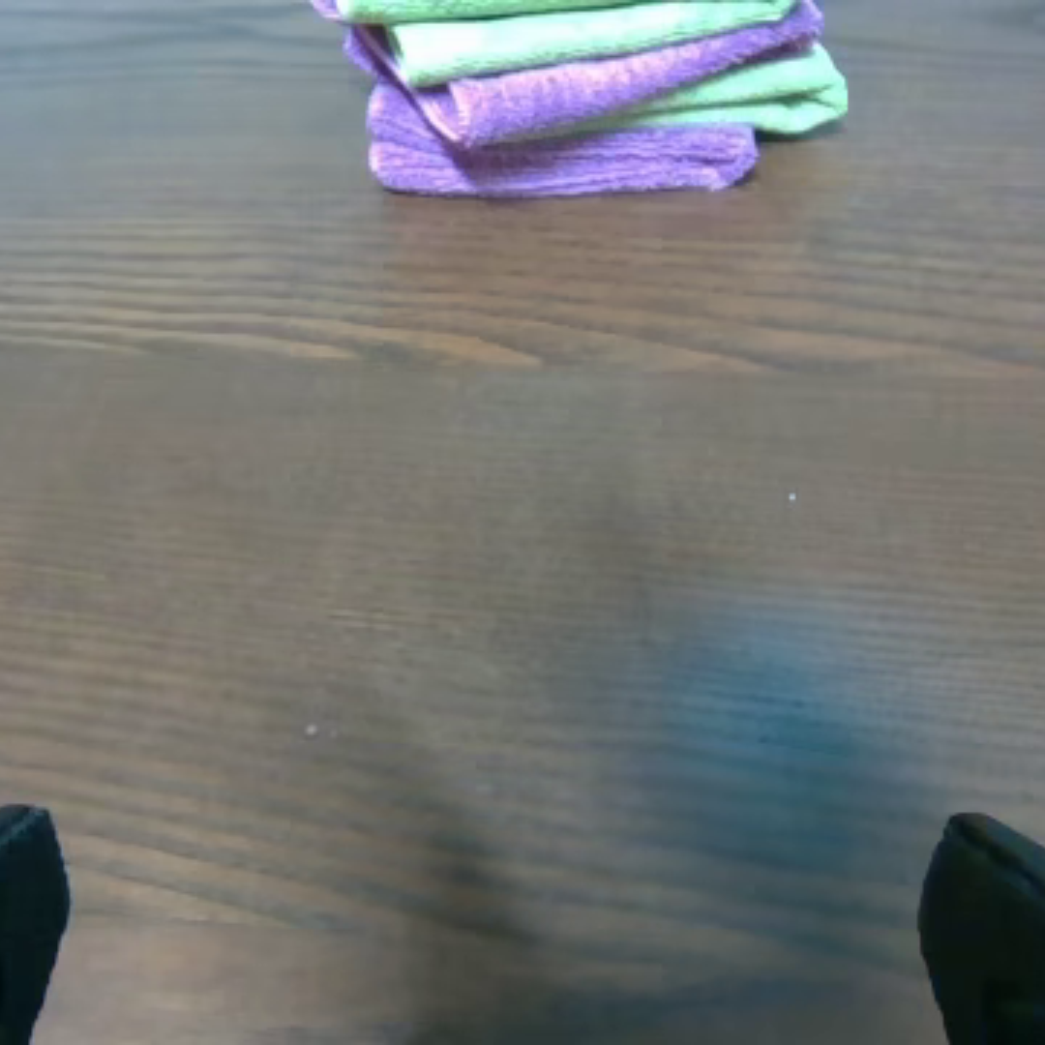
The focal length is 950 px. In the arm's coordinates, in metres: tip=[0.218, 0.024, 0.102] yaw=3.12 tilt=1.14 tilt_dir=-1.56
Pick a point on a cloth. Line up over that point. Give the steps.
Cloth: pixel (671, 158)
Where the gripper would land: below the image
Error right in the image ≈ 0.065 m
Error up in the image ≈ 0.301 m
Image right, in the arm's axes = (cos(yaw), sin(yaw)) = (cos(3.12), sin(3.12)) = (-1.000, 0.022)
Image up, in the arm's axes = (-sin(yaw), cos(yaw)) = (-0.022, -1.000)
Move = error right × image right + error up × image up = 0.065 × (-1.000, 0.022) + 0.301 × (-0.022, -1.000) = (-0.072, -0.300) m
New position = tip + move = (0.218, 0.024) + (-0.072, -0.300) = (0.146, -0.276) m
Length of the move = √((-0.072)² + (-0.300)²) = 0.309 m
Lined up already (within 0.02 m)? 0.309 ≥ 0.02, so no
